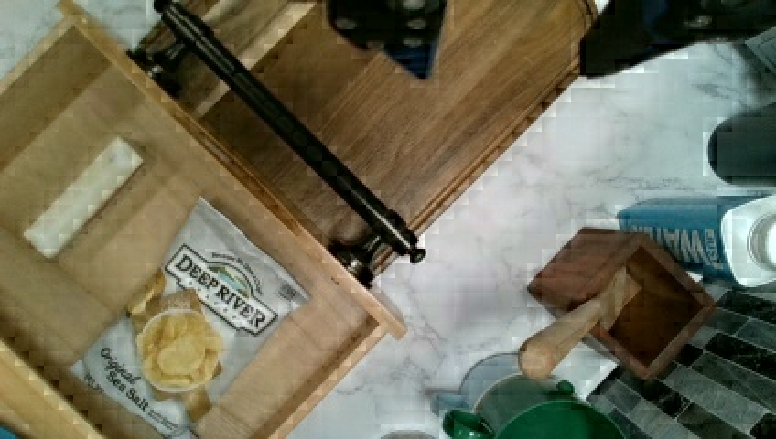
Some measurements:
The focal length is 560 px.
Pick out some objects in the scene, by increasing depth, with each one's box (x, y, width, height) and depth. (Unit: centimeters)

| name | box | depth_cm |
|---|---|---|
| wooden scoop | [518, 267, 123, 112] | 28.3 |
| blue water carton | [617, 196, 159, 91] | 38.6 |
| striped cloth | [587, 285, 189, 154] | 43.1 |
| chip bag | [71, 199, 236, 238] | 47.7 |
| wooden box | [529, 229, 187, 151] | 47.9 |
| white block | [24, 137, 119, 121] | 48.4 |
| open wooden drawer | [0, 2, 406, 437] | 50.7 |
| black oval object | [708, 104, 68, 83] | 52.6 |
| wooden box | [0, 0, 595, 439] | 53.8 |

